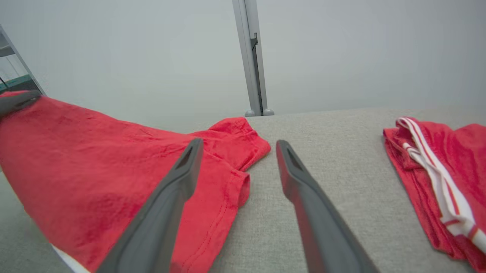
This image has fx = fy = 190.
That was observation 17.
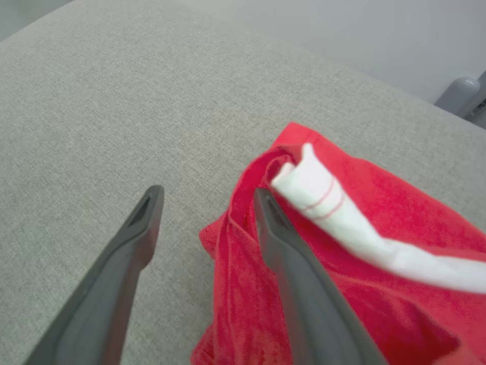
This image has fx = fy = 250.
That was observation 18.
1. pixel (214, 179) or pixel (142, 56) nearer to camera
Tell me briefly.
Pixel (214, 179), it seems.
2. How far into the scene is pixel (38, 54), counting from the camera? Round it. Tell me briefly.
Depth: 0.28 m.
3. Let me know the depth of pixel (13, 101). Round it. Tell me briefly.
Around 0.24 m.
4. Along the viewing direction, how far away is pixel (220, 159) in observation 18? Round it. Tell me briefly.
Estimated at 0.20 m.
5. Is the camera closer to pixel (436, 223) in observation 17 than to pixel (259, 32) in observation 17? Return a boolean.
True
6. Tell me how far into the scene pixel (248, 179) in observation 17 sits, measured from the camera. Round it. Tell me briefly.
Approximately 0.22 m.
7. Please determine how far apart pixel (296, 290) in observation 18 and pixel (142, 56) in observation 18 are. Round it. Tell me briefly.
Somewhere around 0.30 m.
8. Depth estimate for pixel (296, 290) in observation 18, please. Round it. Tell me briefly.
Roughly 0.07 m from the viewpoint.
